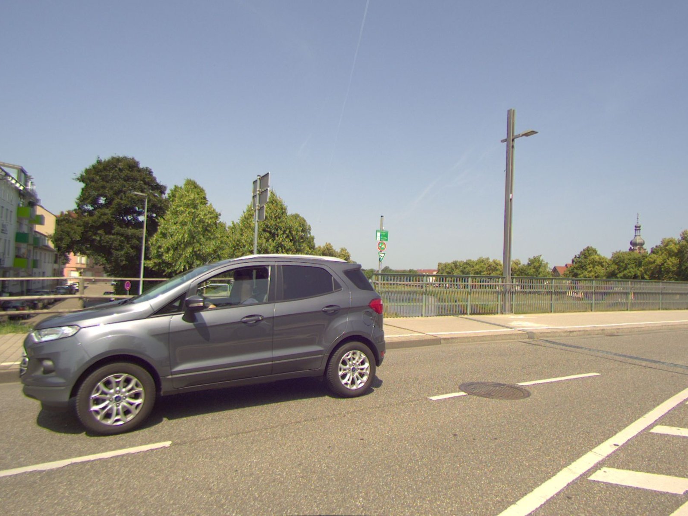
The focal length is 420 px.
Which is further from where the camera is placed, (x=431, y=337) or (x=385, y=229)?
(x=385, y=229)

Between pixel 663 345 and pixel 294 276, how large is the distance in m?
8.95

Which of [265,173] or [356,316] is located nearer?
[356,316]

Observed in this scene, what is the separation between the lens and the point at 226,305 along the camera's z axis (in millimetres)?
4409

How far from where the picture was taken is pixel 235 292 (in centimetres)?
445

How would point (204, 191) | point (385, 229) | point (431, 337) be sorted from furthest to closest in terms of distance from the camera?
1. point (204, 191)
2. point (385, 229)
3. point (431, 337)

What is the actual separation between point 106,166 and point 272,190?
16.8m

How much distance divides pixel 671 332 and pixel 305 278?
11713 millimetres

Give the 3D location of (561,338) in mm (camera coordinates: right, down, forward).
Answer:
(5166, 1837, 10230)

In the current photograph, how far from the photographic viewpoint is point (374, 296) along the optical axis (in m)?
5.30

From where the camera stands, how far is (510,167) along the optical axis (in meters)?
15.2

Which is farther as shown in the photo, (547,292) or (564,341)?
(547,292)

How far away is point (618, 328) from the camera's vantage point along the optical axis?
41.6ft

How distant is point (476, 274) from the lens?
1456cm

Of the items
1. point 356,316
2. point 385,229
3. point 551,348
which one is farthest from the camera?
point 385,229

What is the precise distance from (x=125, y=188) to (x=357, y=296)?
1472 inches

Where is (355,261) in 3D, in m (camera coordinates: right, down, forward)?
(0.15, 0.05, 5.43)

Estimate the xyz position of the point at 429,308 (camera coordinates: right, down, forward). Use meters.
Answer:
(2.71, 1.55, 13.64)

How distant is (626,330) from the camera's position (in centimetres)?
1215

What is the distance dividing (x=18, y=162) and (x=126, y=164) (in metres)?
17.3

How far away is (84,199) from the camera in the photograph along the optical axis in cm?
3845

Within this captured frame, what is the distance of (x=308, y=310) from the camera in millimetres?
4783

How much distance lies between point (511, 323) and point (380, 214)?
15.6 ft
